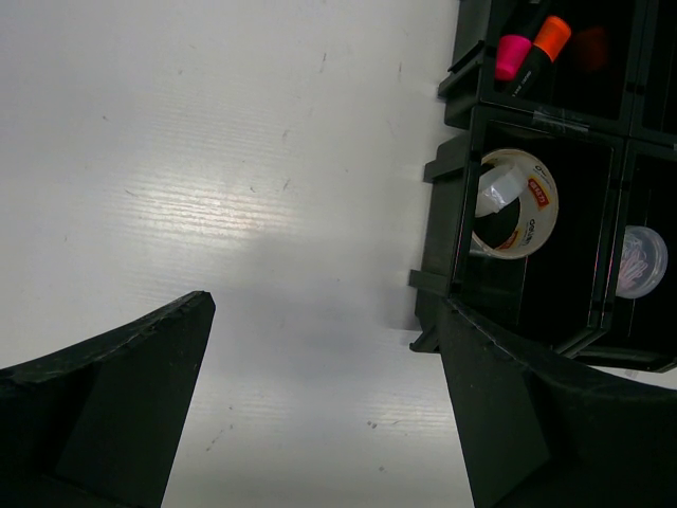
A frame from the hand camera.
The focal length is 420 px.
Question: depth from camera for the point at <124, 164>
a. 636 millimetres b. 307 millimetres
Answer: b

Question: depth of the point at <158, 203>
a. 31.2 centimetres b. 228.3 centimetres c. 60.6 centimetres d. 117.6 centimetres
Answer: a

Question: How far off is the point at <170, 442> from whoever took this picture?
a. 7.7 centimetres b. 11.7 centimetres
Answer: b

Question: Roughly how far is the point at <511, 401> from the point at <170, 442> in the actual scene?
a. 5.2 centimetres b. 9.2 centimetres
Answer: b

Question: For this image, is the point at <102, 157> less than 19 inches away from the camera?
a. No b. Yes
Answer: b

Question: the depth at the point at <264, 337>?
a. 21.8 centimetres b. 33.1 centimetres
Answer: b

